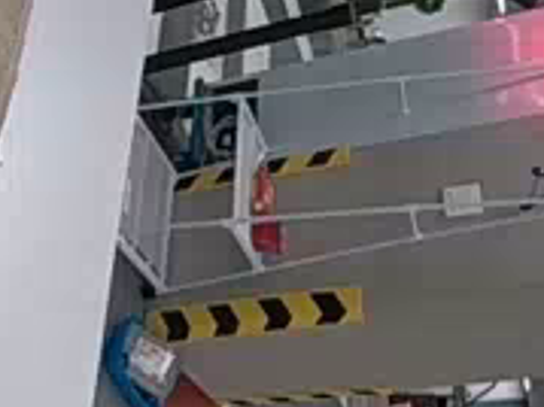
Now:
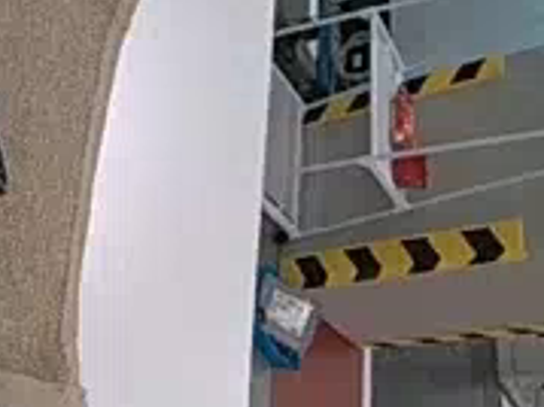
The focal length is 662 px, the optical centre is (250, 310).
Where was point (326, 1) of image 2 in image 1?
[202, 85]
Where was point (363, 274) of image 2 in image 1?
[223, 329]
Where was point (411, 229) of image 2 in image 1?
[267, 290]
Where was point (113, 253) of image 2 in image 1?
[10, 182]
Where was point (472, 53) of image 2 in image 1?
[325, 142]
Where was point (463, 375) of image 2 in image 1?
out of view
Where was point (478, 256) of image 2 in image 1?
[324, 317]
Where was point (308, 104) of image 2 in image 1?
[180, 173]
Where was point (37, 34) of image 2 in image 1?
out of view
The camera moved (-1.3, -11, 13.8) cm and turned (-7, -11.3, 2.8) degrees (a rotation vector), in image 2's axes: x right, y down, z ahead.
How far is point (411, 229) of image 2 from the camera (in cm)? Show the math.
Match in image 1: (267, 290)
Lens distortion: small
Corrected for the turn = (267, 290) rotated by (7, 11.3, -2.8) degrees = (398, 202)
Shift in y = 202 - 229 = -27 px
Pixels from centre = 202 - 310 = -108 px
Depth = (focal length · move down - pixels from centre · move ahead) / shift = (662 · (-11) - (-108) · 13.8) / (-27) = (-7282 - (-1490.4)) / (-27) = -5791.6 / (-27) = 214.5 cm
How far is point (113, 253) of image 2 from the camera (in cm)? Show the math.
Match in image 1: (10, 182)
Lens distortion: small
Corrected for the turn = (10, 182) rotated by (7, 11.3, -2.8) degrees = (137, 113)
Shift in y = 113 - 253 = -140 px
Pixels from centre = 113 - 310 = -197 px
Depth = (focal length · move down - pixels from centre · move ahead) / shift = (662 · (-11) - (-197) · 13.8) / (-140) = (-7282 - (-2718.6)) / (-140) = -4563.4 / (-140) = 32.6 cm
